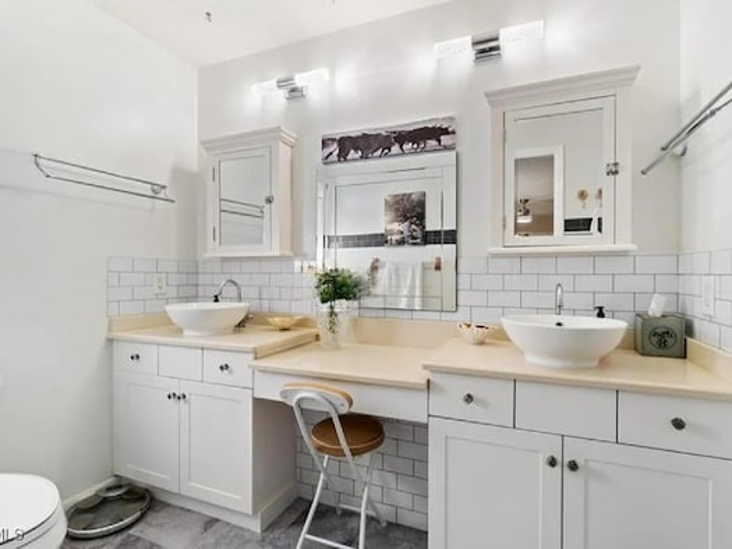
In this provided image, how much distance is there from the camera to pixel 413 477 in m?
1.86

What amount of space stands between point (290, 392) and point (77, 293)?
1.32m

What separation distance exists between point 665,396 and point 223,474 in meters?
1.80

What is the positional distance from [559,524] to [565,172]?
1371 millimetres

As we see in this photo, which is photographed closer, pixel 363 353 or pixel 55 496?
pixel 55 496

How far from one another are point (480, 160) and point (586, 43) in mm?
668

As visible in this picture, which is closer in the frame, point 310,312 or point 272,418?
point 272,418

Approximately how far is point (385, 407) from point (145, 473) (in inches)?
56.2

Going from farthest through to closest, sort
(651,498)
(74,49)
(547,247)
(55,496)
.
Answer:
(74,49)
(547,247)
(55,496)
(651,498)

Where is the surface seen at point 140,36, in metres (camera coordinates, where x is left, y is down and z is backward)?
(1.32, -1.40, -2.29)

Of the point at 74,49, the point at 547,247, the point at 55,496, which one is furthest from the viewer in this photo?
the point at 74,49

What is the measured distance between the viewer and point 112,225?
84.8 inches

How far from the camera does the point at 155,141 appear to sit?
93.7 inches

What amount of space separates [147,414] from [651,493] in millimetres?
2183

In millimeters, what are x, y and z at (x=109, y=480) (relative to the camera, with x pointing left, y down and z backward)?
(1381, 1112, -2111)

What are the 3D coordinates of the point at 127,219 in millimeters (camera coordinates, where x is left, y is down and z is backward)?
(1359, -315, -2232)

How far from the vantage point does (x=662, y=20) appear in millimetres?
1561

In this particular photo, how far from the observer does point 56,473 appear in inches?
74.7

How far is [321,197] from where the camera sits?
221cm

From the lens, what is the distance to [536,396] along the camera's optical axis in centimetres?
124

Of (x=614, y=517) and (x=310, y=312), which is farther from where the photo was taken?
(x=310, y=312)

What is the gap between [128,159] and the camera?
7.37ft

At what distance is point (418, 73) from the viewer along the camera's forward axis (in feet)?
6.53
